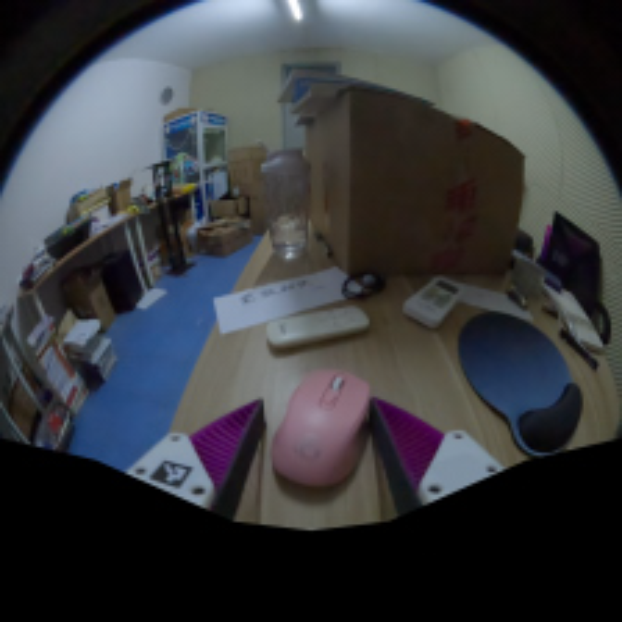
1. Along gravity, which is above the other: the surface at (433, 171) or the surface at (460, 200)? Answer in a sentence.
The surface at (433, 171) is higher.
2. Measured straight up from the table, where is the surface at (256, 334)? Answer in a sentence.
Its height is 0 mm.
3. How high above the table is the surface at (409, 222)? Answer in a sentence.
Its height is 99 mm.
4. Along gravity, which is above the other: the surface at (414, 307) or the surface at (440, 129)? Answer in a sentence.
The surface at (440, 129) is higher.
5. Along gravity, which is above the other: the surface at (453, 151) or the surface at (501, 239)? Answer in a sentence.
The surface at (453, 151) is higher.
